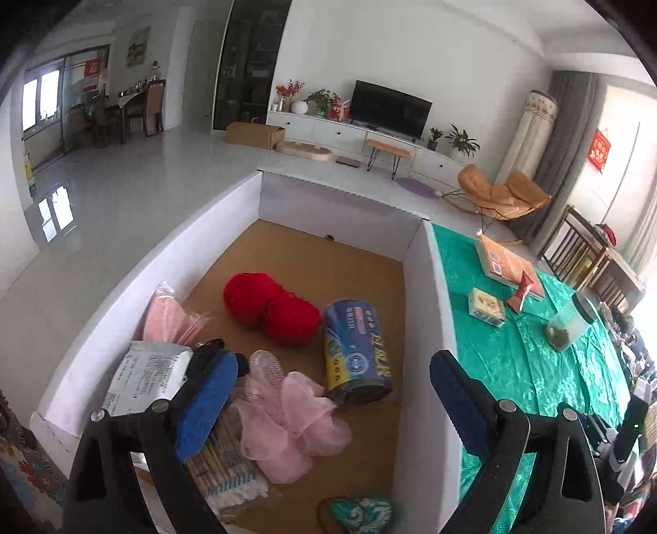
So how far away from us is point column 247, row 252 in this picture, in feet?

Point column 247, row 252 sits 1.3 feet from the camera.

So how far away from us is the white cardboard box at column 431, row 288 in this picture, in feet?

The white cardboard box at column 431, row 288 sits 1.0 feet from the camera.

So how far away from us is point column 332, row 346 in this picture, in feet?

Point column 332, row 346 sits 0.8 feet from the camera.

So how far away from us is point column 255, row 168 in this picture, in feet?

Point column 255, row 168 sits 6.6 feet from the camera.

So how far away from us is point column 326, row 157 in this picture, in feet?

Point column 326, row 157 sits 7.8 feet from the camera.

